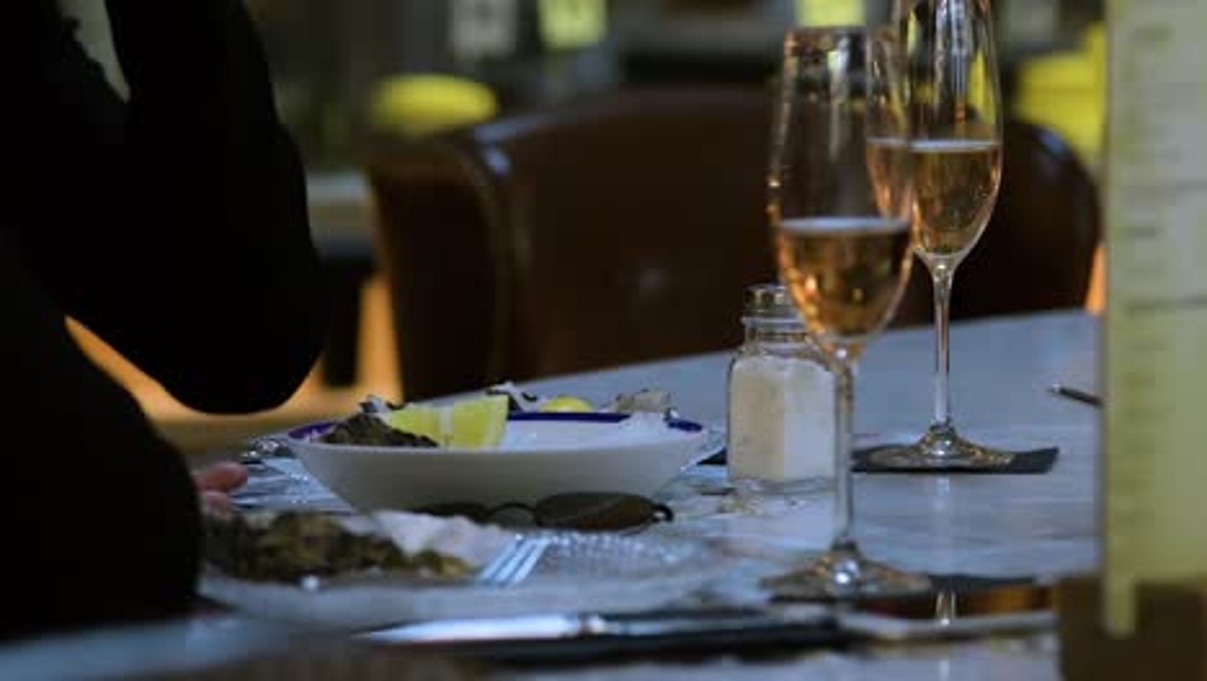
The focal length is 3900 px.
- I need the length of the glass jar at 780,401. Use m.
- 0.09 m
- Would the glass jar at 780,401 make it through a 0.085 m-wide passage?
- yes
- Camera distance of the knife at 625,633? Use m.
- 1.42 m
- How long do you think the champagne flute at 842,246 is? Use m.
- 0.22 m
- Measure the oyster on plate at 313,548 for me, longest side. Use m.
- 0.10 m
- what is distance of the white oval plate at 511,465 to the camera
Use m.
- 1.65 m
